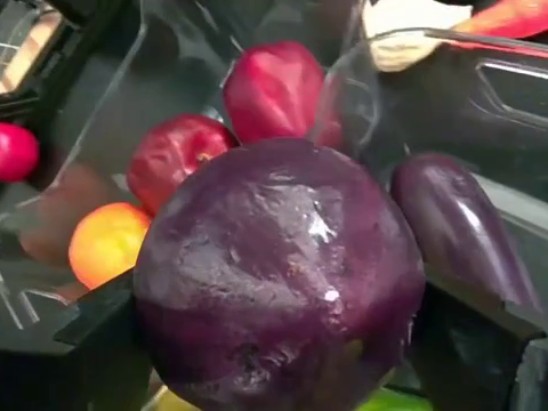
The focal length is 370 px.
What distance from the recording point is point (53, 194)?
0.866 ft

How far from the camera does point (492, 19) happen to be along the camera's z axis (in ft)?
0.733

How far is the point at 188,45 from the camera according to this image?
0.971 ft

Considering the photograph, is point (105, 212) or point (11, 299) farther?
point (105, 212)

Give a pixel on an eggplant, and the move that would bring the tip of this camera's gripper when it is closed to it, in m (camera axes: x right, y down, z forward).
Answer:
[458,223], offset (0.086, -0.011, 0.077)

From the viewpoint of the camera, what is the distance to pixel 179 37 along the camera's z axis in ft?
0.940

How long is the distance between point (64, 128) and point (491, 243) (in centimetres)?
45.1

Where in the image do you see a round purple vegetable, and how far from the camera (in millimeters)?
(274, 274), 69 millimeters

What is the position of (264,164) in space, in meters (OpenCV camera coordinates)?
(-0.002, -0.008, 0.078)

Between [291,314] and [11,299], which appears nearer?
[291,314]

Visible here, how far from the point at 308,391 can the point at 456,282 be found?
0.042 m

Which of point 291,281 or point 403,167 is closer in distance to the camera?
point 291,281

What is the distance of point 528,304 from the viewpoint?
17.4 cm

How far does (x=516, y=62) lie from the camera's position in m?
0.231

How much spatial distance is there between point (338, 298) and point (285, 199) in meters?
0.021

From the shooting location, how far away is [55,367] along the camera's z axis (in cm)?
5.0

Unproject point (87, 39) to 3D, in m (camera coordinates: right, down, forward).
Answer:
(-0.230, -0.205, 0.442)

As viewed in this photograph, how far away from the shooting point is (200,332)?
0.069 m

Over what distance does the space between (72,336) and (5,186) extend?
51.4 cm
